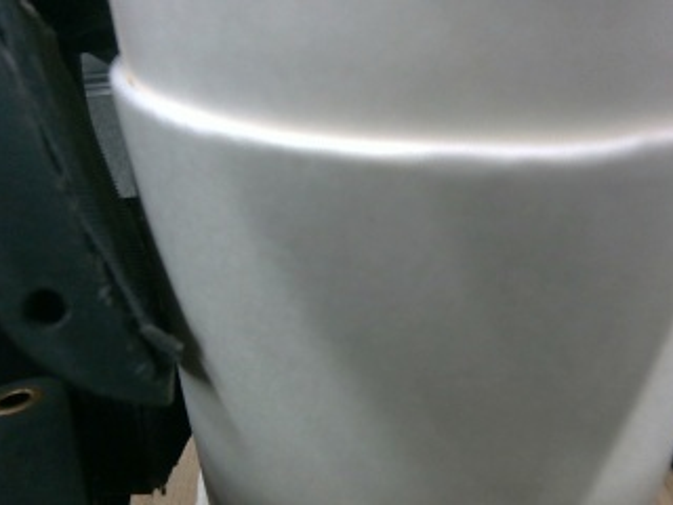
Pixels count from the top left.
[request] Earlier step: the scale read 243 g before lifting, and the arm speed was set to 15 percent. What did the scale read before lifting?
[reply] 243 g
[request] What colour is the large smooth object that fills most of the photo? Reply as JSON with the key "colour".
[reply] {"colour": "light grey"}
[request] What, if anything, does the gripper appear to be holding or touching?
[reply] The gripper appears to be against the side of a large, smooth, tapered object that looks like a cup.
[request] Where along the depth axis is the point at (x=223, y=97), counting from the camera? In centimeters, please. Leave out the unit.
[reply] 5
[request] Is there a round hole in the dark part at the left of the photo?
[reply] Yes, there is a round hole in it.
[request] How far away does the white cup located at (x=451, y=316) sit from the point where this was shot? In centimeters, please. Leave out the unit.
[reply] 5
